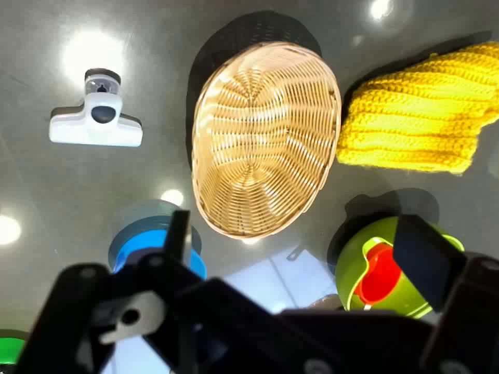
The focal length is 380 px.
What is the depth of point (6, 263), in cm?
44.5
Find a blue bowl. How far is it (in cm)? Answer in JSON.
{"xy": [146, 240], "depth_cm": 46.1}
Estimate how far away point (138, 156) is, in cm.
41.6
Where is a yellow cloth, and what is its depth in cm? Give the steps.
Location: (427, 111)
Edges: (420, 171), (431, 53)
Size in pixels = sqrt((431 - 420)^2 + (171 - 53)^2) = 119 px
Physical size ≈ 13.7 cm
Distance = focal length * physical size / size in pixels = 380 * 13.7 / 119 = 43.7 cm
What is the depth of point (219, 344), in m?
0.084
